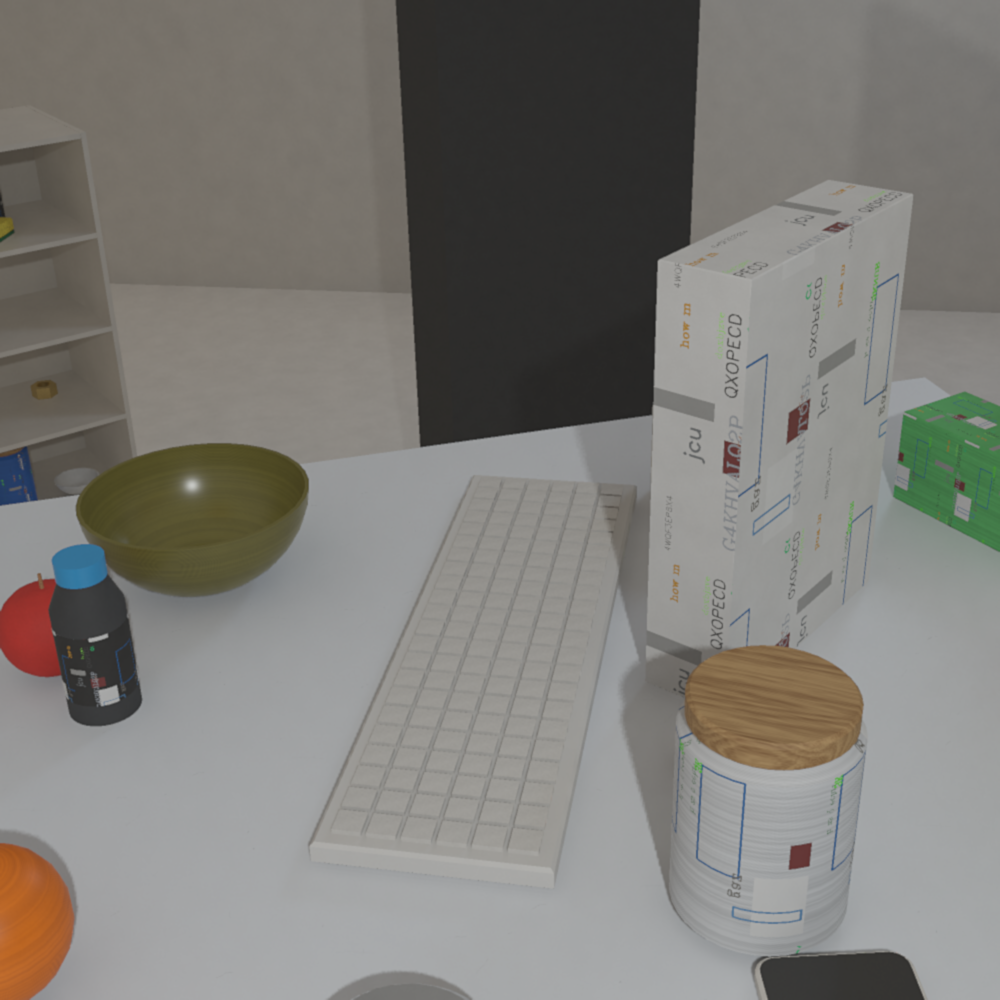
Could you figure out which of the box at (770, 422) and the jar at (766, 799) is farther away? Format: JSON Answer: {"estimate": "box"}
need distance the bottle at (93, 639) to the keyboard at (488, 691)
(in m) Round it. Format: JSON Answer: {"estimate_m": 0.24}
How far into the scene is the bottle at (93, 639), counting from the camera in m? Round it. Format: JSON Answer: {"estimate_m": 0.83}
What's the camera's distance to the spot at pixel (91, 529) in m? Round it. Format: JSON Answer: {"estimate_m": 0.95}
Which lies at the greater depth: the spot at pixel (310, 500) or the keyboard at (488, 691)? Format: JSON Answer: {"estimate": "spot at pixel (310, 500)"}
Which is closer to where the photo was taken from, the spot at pixel (914, 187) or the spot at pixel (478, 731)? Format: JSON Answer: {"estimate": "spot at pixel (478, 731)"}
